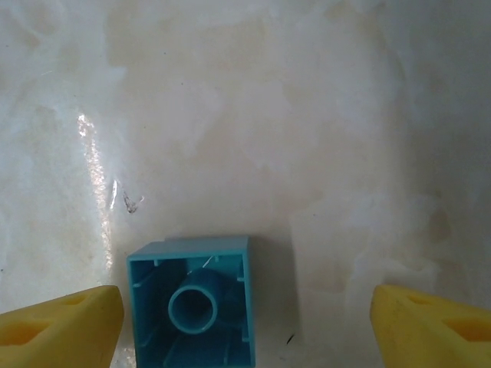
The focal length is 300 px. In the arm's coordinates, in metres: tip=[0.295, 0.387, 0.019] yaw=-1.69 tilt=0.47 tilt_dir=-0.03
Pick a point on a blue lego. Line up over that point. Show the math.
Blue lego: at (192, 303)
Going straight down, the gripper lands at: (247, 301)
Error right in the picture ≈ -0.016 m
Error up in the picture ≈ 0.001 m
Picture right, in the arm's axes = (cos(yaw), sin(yaw)) = (cos(-1.69), sin(-1.69)) = (-0.119, -0.993)
Picture up, in the arm's axes = (-sin(yaw), cos(yaw)) = (0.993, -0.119)
Move = error right × picture right + error up × picture up = -0.016 × (-0.119, -0.993) + 0.001 × (0.993, -0.119) = (0.003, 0.016) m
Goal = tip + move = (0.295, 0.387) + (0.003, 0.016) = (0.298, 0.403) m
Length of the move = √(0.003² + 0.016²) = 0.016 m
Lined up before the move (within 0.02 m)? 0.016 < 0.02, so yes
